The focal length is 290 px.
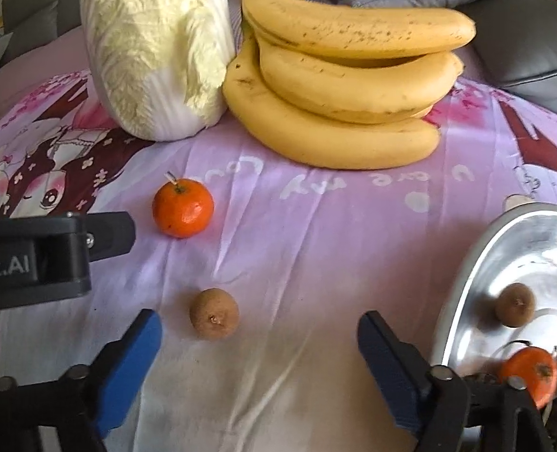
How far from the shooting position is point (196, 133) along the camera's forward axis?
0.228 meters

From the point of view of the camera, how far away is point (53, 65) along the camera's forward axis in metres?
0.518

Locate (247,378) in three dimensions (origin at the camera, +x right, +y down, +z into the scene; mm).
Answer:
(-14, 75, 128)

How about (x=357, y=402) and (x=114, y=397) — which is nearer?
(x=114, y=397)

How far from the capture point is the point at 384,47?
158mm

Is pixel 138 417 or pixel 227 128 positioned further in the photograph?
pixel 227 128

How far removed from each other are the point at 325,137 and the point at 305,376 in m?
0.146

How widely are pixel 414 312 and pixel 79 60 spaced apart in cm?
74.3

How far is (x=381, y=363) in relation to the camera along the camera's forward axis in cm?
8.7

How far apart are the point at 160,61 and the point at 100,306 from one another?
15.5cm

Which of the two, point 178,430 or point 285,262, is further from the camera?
point 285,262

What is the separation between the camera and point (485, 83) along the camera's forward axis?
0.297 metres

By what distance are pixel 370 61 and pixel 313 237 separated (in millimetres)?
130

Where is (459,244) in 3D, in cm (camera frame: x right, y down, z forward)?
(11.4, 1.1, 15.8)

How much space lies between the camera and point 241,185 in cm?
19.4

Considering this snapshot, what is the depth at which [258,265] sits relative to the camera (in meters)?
0.162

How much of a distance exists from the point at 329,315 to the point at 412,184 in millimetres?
111

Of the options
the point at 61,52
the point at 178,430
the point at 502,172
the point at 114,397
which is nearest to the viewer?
the point at 114,397

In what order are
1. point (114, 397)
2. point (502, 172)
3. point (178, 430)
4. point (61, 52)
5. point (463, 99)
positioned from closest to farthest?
1. point (114, 397)
2. point (178, 430)
3. point (502, 172)
4. point (463, 99)
5. point (61, 52)

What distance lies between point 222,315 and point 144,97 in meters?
0.151

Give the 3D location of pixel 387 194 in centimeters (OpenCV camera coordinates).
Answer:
(7.3, -2.1, 18.5)

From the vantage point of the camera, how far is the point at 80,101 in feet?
0.991

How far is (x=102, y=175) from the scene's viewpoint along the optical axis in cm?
21.6
